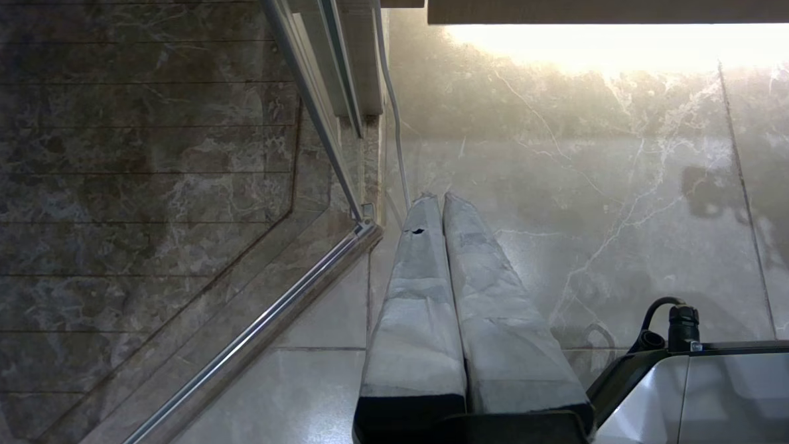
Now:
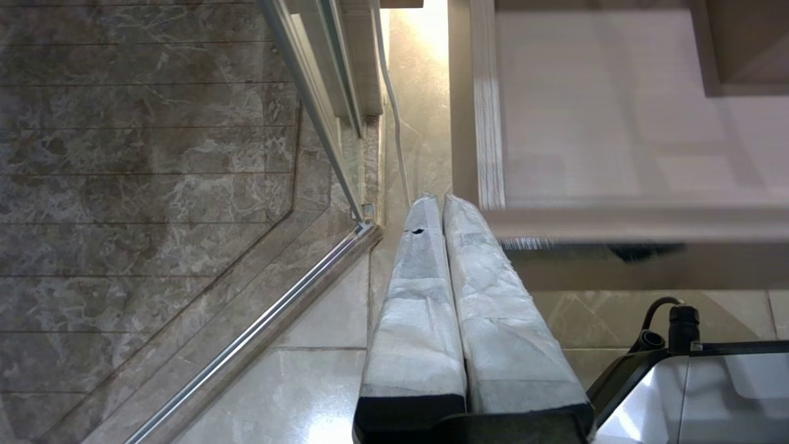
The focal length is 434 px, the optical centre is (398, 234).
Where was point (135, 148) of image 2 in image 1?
[133, 147]
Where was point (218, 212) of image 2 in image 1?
[217, 212]
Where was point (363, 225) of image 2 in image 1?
[363, 225]
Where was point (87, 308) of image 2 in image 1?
[86, 307]
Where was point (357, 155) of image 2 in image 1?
[357, 155]
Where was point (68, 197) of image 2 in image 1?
[66, 196]
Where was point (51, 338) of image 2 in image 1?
[49, 338]
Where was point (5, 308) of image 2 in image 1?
[3, 307]
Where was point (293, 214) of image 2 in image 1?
[293, 213]
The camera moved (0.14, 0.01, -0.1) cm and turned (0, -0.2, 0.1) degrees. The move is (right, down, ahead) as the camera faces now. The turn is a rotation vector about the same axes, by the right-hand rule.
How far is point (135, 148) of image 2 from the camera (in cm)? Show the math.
In image 1: (133, 147)
Lens distortion: small
Corrected for the turn = (133, 147) rotated by (0, 0.2, -0.1) degrees = (135, 148)
Disparity in x = 135 - 135 = 0 px, too small to triangulate
Depth: about 65.0 cm
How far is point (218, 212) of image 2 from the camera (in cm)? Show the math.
In image 1: (217, 212)
Lens distortion: small
Corrected for the turn = (217, 212) rotated by (0, 0.2, -0.1) degrees = (219, 212)
Disparity in x = 219 - 218 = 1 px, too small to triangulate
Depth: about 62.3 cm
